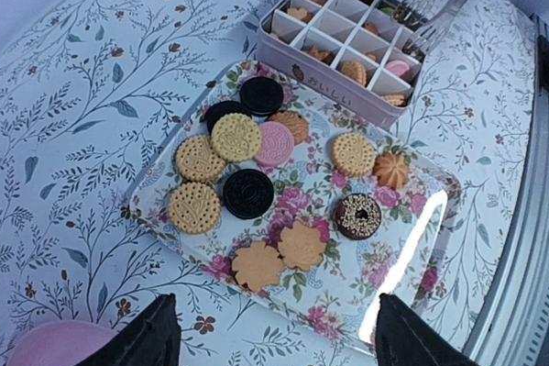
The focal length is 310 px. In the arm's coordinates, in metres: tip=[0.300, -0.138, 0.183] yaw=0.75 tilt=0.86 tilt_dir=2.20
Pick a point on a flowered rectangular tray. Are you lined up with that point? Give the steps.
Flowered rectangular tray: at (333, 298)
Spot straight below the gripper: (251, 294)
Error right in the image ≈ 0.075 m
Error up in the image ≈ -0.006 m
Image right, in the arm's axes = (cos(yaw), sin(yaw)) = (cos(0.75), sin(0.75)) = (0.732, 0.682)
Image up, in the arm's axes = (-sin(yaw), cos(yaw)) = (-0.682, 0.732)
Move = error right * image right + error up * image up = 0.075 * (0.732, 0.682) + (-0.006) * (-0.682, 0.732) = (0.059, 0.047) m
New position = tip + move = (0.300, -0.138) + (0.059, 0.047) = (0.359, -0.091) m
Distance to move = sqrt(0.059^2 + 0.047^2) = 0.075 m
Lined up (within 0.02 m)? 0.075 >= 0.02, so no
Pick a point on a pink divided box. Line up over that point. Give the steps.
Pink divided box: at (335, 29)
Spot straight below the gripper: (251, 294)
Error right in the image ≈ 0.090 m
Error up in the image ≈ 0.287 m
Image right, in the arm's axes = (cos(yaw), sin(yaw)) = (cos(0.75), sin(0.75)) = (0.732, 0.682)
Image up, in the arm's axes = (-sin(yaw), cos(yaw)) = (-0.682, 0.732)
Move = error right * image right + error up * image up = 0.090 * (0.732, 0.682) + 0.287 * (-0.682, 0.732) = (-0.130, 0.271) m
New position = tip + move = (0.300, -0.138) + (-0.130, 0.271) = (0.170, 0.133) m
Distance to move = sqrt((-0.130)^2 + 0.271^2) = 0.301 m
Lined up before moving (within 0.02 m)? 0.301 >= 0.02, so no
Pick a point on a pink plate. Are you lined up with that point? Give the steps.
Pink plate: at (58, 344)
Spot straight below the gripper: (251, 294)
Error right in the image ≈ -0.177 m
Error up in the image ≈ -0.068 m
Image right, in the arm's axes = (cos(yaw), sin(yaw)) = (cos(0.75), sin(0.75)) = (0.732, 0.682)
Image up, in the arm's axes = (-sin(yaw), cos(yaw)) = (-0.682, 0.732)
Move = error right * image right + error up * image up = -0.177 * (0.732, 0.682) + (-0.068) * (-0.682, 0.732) = (-0.083, -0.170) m
New position = tip + move = (0.300, -0.138) + (-0.083, -0.170) = (0.217, -0.308) m
Distance to move = sqrt((-0.083)^2 + (-0.170)^2) = 0.189 m
Lined up (within 0.02 m)? 0.189 >= 0.02, so no
